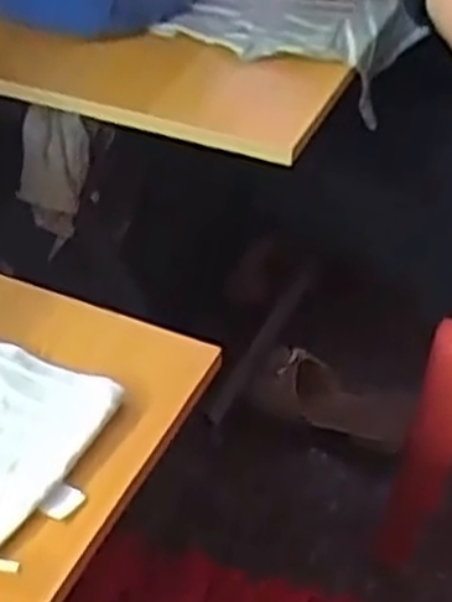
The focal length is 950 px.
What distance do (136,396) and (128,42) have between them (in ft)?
1.052

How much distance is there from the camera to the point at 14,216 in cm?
109.7

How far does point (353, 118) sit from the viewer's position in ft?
2.600

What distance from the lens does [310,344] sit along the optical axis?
1182mm

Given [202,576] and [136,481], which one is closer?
[136,481]

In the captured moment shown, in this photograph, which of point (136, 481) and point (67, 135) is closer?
point (136, 481)

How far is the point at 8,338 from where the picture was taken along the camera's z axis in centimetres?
58.9

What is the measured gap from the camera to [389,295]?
0.883 m

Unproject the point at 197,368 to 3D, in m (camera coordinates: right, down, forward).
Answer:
(-0.017, 0.041, 0.572)

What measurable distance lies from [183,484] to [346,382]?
0.278m

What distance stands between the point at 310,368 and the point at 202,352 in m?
0.633

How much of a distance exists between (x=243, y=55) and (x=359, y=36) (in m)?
0.098

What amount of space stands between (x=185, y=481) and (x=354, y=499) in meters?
0.203

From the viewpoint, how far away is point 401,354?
118.4cm

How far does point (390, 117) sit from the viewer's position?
2.636ft

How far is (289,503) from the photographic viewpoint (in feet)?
3.503

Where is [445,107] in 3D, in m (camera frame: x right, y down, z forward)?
(0.168, -0.146, 0.788)

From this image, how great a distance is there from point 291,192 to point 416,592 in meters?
0.479

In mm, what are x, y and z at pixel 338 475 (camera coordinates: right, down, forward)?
(131, 202, 1105)

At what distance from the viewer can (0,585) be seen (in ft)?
1.467
